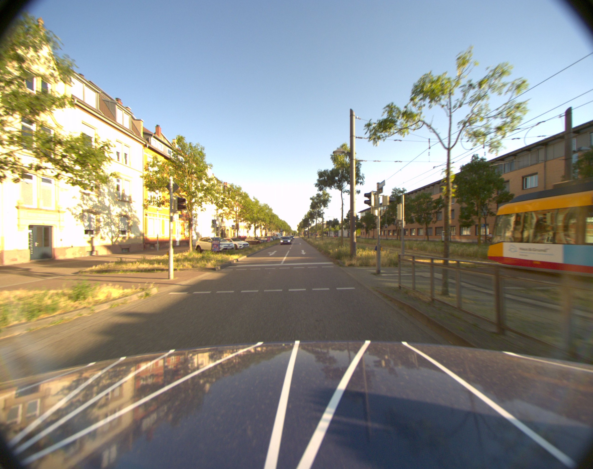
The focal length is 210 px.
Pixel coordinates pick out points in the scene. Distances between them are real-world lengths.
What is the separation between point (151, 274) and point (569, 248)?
1641 centimetres

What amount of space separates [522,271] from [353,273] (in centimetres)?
759

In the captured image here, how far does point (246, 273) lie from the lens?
953 centimetres

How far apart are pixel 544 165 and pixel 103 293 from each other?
150 feet

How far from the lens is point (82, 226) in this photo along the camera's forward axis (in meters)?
16.5

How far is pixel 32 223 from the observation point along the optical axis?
43.3 ft

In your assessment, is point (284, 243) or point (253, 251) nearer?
point (253, 251)

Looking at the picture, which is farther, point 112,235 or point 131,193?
point 131,193

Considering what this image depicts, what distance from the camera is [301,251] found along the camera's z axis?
2064 centimetres

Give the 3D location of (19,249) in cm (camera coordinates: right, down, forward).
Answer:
(-1691, 75, 1265)

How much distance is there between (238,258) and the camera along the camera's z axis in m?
15.2

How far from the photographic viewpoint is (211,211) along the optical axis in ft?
136

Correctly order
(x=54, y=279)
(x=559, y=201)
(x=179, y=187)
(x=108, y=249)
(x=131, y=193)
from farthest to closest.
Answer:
(x=131, y=193) → (x=108, y=249) → (x=179, y=187) → (x=54, y=279) → (x=559, y=201)

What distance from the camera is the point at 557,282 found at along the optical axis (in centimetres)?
710

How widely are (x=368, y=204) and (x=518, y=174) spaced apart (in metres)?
39.0

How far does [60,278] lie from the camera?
31.6 ft

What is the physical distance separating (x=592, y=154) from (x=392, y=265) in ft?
74.2

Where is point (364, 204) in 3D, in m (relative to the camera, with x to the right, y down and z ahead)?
(2.56, -1.23, 8.04)

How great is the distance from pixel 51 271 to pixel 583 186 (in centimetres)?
2323

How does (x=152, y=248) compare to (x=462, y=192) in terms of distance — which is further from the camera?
(x=152, y=248)

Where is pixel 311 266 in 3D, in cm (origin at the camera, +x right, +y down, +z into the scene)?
(73, 153, 1070)

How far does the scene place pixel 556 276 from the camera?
26.4ft

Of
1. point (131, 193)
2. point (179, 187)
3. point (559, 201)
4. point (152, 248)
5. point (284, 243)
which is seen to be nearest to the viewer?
point (559, 201)
